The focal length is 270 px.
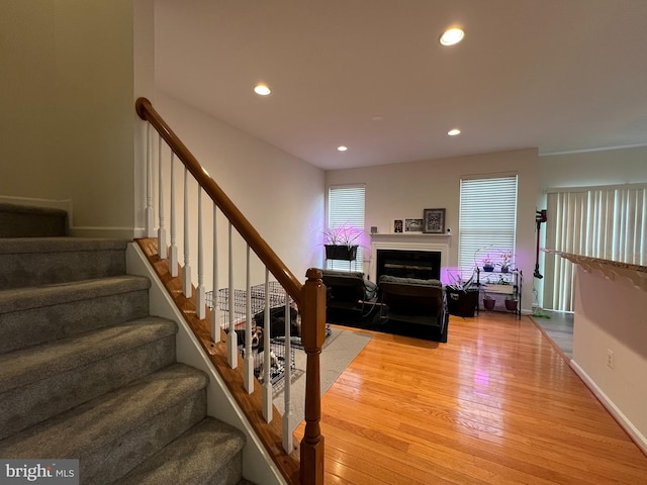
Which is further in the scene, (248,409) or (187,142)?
(187,142)

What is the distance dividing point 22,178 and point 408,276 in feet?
17.7

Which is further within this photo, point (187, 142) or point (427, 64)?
point (187, 142)

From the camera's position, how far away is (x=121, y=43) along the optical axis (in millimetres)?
1564

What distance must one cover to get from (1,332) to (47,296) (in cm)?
17

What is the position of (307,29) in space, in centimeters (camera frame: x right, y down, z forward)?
(-12, -156, 198)

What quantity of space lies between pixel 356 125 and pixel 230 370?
3.41 m

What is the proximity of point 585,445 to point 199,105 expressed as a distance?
14.9 ft

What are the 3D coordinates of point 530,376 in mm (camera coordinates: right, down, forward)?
(1960, 1270, 2561)

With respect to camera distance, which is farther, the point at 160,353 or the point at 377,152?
the point at 377,152

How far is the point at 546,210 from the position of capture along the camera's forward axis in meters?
4.87

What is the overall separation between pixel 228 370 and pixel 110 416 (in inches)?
17.9

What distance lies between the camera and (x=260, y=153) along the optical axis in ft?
14.3

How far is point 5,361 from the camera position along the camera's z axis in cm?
93

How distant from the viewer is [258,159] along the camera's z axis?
432cm

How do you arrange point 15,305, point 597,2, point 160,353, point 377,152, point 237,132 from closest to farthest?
point 15,305, point 160,353, point 597,2, point 237,132, point 377,152

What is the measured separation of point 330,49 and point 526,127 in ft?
10.3

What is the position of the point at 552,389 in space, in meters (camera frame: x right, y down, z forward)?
(1.99, 1.28, 2.35)

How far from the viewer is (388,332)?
11.9 feet

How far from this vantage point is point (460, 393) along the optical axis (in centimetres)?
226

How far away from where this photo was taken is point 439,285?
337 cm

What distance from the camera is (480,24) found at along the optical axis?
1.89m

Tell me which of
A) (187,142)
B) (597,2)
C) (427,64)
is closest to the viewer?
(597,2)
